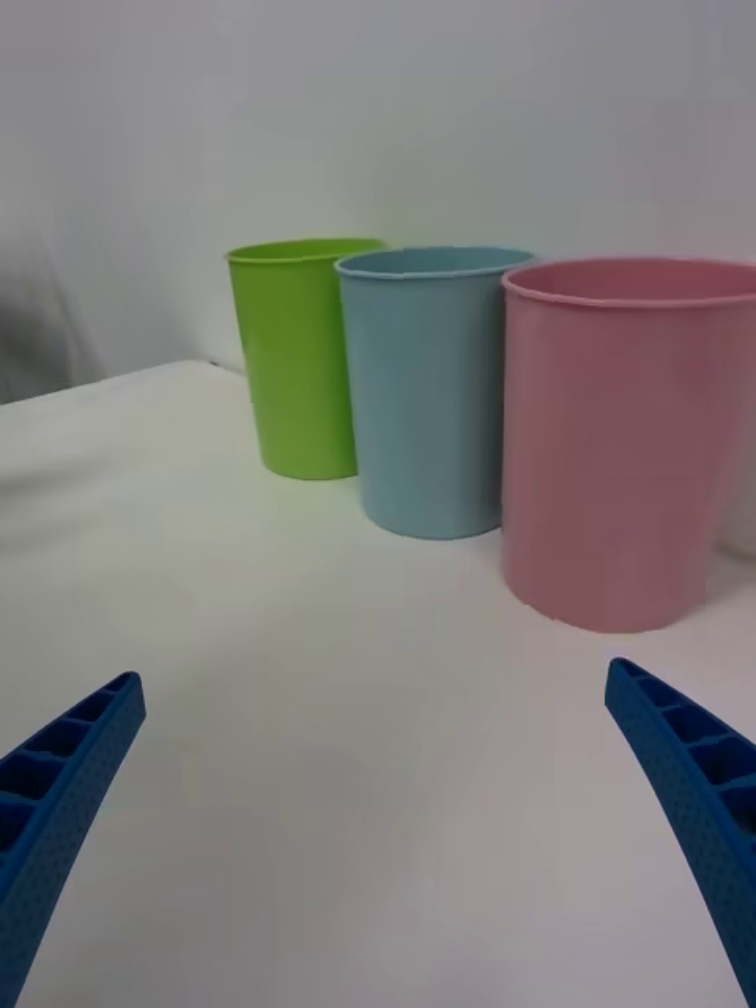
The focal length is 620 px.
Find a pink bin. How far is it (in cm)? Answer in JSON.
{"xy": [626, 421], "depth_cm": 35.2}
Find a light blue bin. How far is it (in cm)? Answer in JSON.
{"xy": [426, 352], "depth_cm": 45.7}
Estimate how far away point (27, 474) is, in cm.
71.0
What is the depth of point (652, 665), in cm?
39.5
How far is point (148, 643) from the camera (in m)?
0.442
